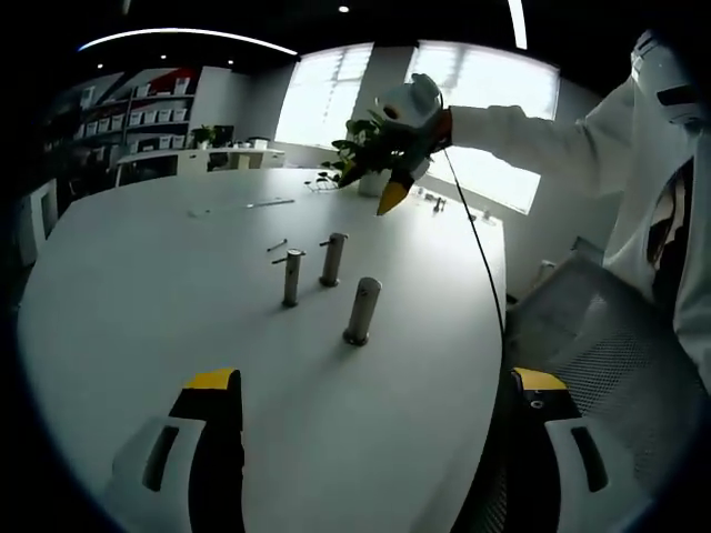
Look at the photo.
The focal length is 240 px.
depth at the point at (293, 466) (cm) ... 10.5
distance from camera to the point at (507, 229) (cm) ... 202.3
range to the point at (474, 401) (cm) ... 18.4
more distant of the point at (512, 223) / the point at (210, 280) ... point at (512, 223)
